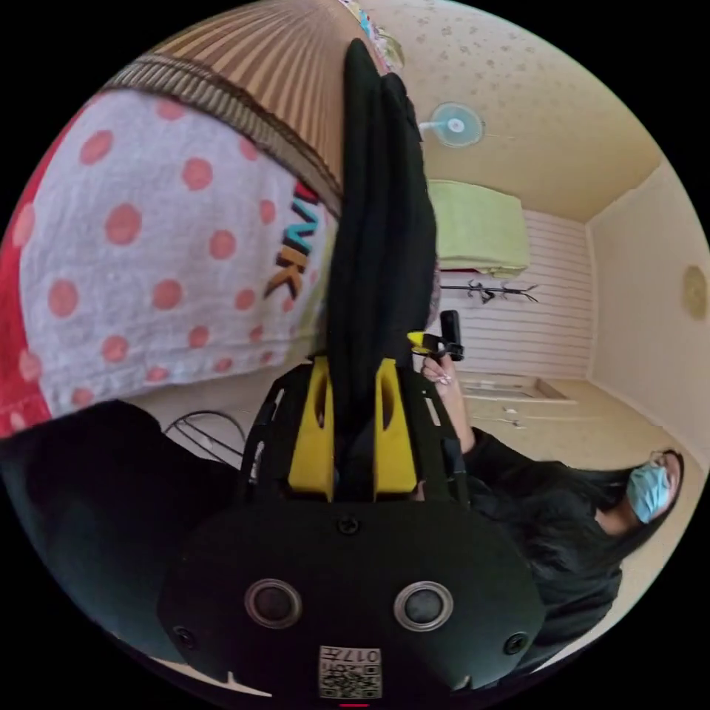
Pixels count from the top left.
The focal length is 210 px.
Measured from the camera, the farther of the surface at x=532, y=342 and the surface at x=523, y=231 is the surface at x=532, y=342.
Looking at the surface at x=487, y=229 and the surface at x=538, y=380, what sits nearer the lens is the surface at x=487, y=229.
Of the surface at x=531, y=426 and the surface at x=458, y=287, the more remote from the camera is the surface at x=458, y=287.
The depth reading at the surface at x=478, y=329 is 2.30 metres.
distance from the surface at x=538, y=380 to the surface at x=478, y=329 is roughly 1.07 metres
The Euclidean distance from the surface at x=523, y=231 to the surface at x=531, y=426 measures 2.02 metres.
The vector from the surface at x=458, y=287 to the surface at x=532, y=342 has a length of 1.20 metres.
